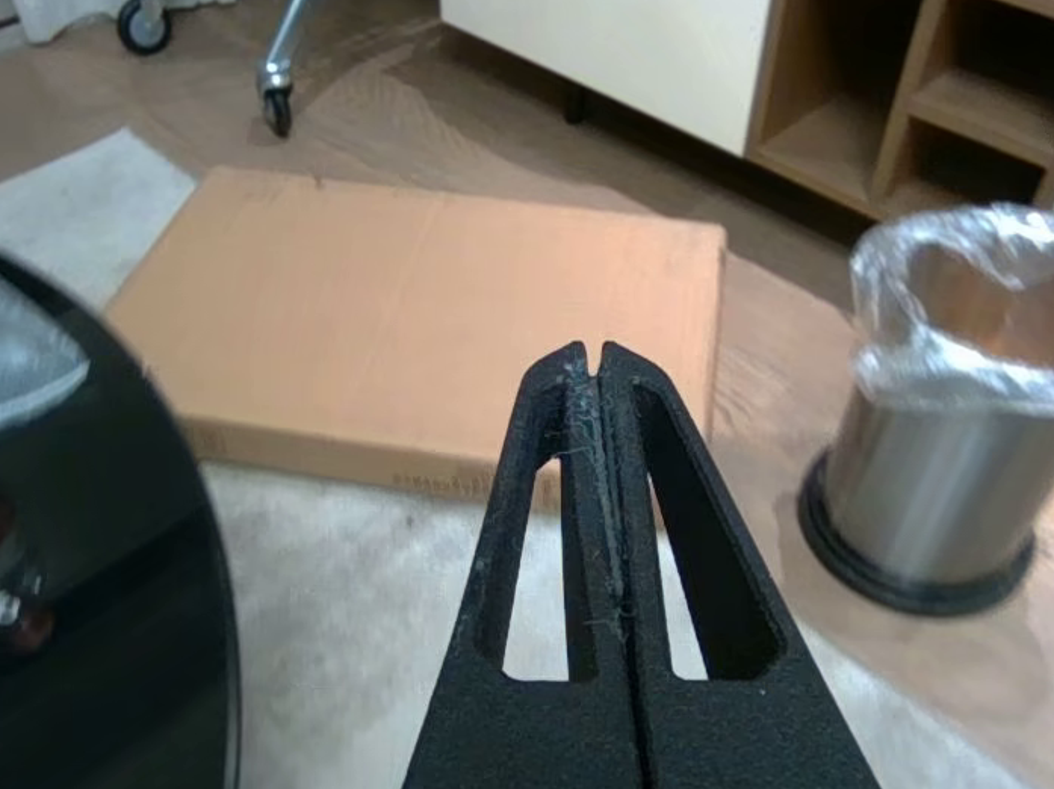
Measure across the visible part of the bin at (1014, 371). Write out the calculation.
Physical size ≈ 37.4 cm
Edges: (960, 614), (1050, 211)
Size in the image = √((1050 − 960)² + (614 − 211)²) = 413 px
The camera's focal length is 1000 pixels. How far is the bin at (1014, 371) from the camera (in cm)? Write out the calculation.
Distance = focal length × physical size / size in the image = 1000 × 37.4 / 413 = 90.6 cm
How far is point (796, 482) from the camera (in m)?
1.07
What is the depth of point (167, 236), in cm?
125.4
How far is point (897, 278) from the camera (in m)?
0.80
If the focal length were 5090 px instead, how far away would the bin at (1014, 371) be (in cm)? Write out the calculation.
Distance = focal length × physical size / size in the image = 5090 × 37.4 / 413 = 460.9 cm
